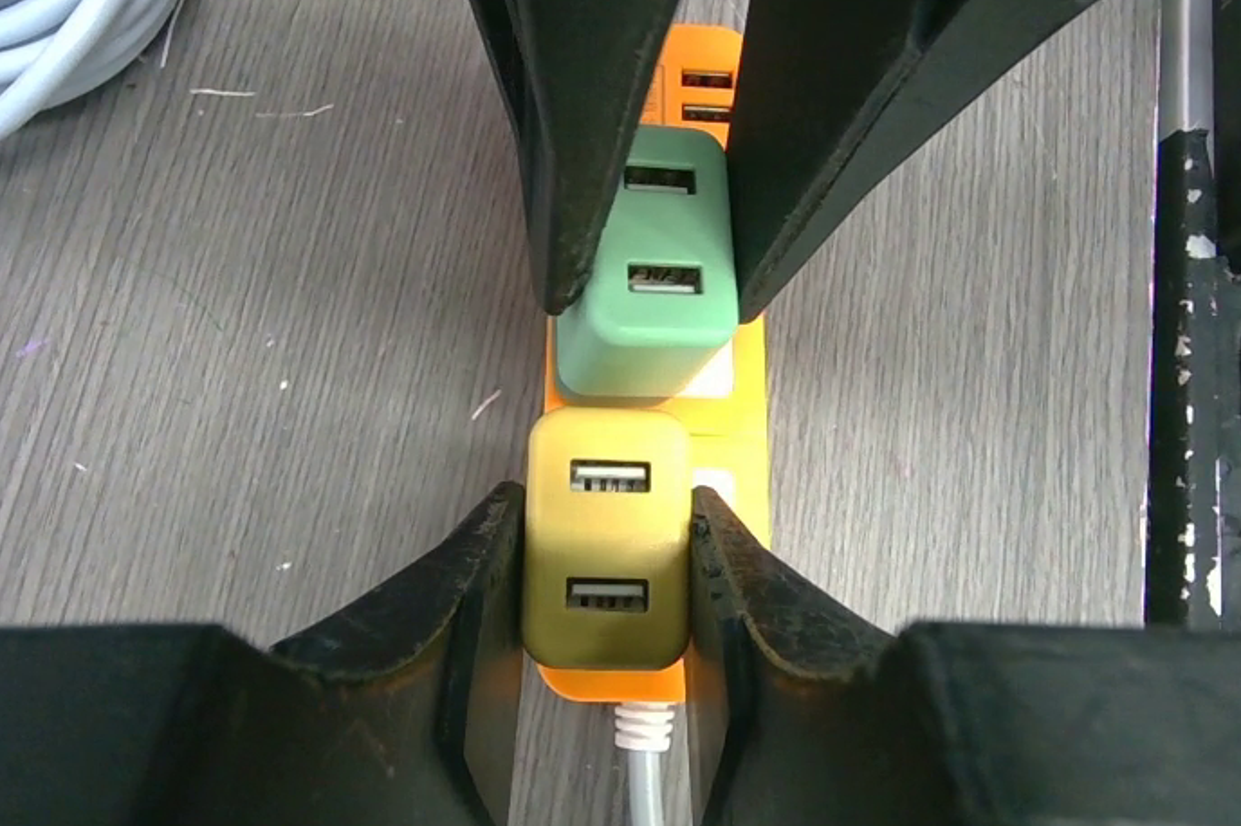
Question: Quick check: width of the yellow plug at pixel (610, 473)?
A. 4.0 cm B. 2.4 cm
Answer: B.

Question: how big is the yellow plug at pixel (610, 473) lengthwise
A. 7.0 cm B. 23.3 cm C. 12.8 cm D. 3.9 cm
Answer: D.

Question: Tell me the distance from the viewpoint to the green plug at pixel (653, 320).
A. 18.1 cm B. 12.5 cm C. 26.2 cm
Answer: B.

